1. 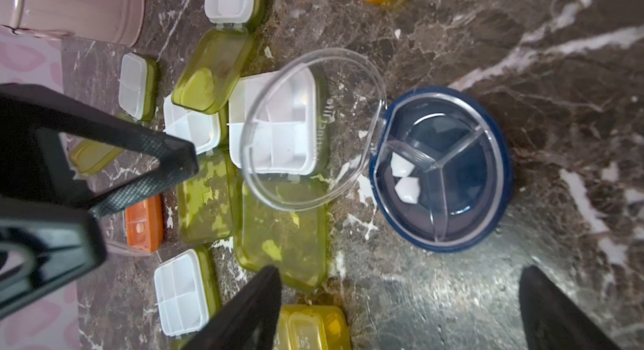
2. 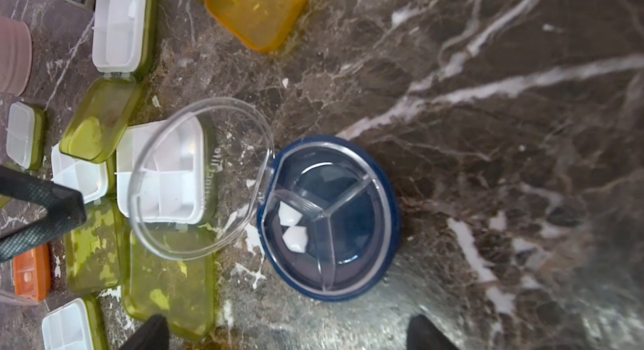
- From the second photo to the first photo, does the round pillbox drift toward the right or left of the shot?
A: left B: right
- B: right
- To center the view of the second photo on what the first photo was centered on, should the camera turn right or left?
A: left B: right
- A: left
